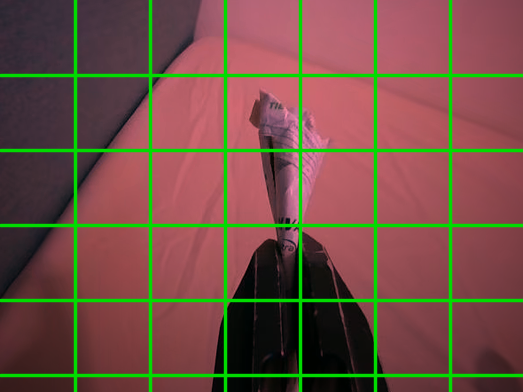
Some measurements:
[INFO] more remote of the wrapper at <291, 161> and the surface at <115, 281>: The surface at <115, 281>
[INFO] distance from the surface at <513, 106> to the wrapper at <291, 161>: 36.4 inches
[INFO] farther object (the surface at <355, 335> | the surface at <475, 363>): The surface at <475, 363>
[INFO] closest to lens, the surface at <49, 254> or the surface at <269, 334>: The surface at <269, 334>
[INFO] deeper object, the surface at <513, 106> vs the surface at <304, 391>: The surface at <513, 106>
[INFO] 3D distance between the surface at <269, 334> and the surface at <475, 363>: 12.7 inches
